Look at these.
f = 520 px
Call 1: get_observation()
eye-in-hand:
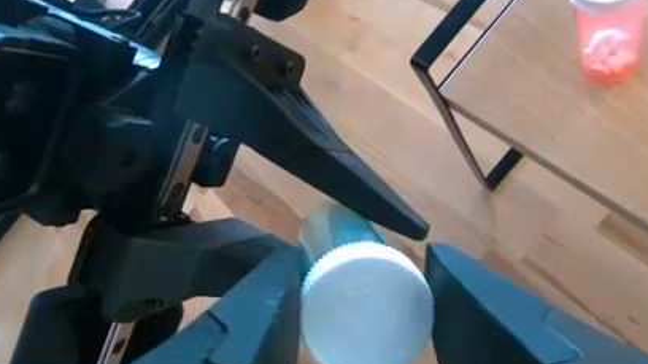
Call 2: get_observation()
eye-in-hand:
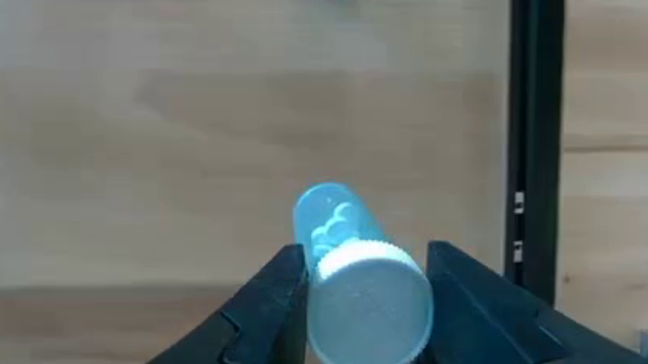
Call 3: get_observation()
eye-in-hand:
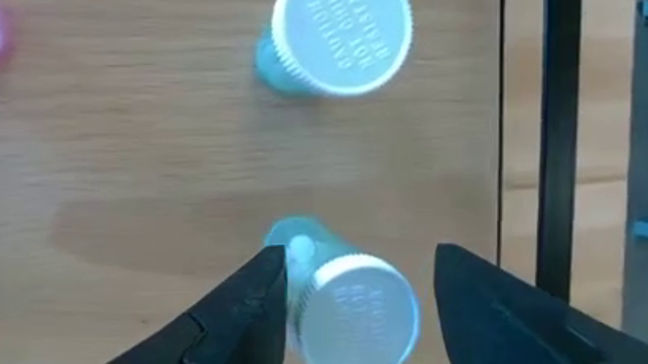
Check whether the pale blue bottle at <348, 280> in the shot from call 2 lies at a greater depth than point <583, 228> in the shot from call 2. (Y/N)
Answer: N.
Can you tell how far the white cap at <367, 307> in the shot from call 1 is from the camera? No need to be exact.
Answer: About 9 cm.
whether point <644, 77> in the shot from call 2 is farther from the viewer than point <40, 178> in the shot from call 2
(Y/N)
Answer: Y.
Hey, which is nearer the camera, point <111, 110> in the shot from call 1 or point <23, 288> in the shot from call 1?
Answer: Point <111, 110> in the shot from call 1.
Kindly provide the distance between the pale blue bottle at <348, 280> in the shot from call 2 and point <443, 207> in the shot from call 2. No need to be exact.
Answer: About 12 cm.
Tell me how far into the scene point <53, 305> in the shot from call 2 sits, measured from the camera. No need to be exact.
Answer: About 34 cm.
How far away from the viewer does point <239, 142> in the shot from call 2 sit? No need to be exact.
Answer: About 19 cm.
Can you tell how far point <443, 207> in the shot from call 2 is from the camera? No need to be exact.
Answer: About 20 cm.
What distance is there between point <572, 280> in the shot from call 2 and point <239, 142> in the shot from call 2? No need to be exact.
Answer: About 29 cm.
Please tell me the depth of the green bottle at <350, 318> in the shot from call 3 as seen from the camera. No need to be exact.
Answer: About 10 cm.
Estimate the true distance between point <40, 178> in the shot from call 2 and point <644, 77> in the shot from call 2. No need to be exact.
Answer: About 38 cm.
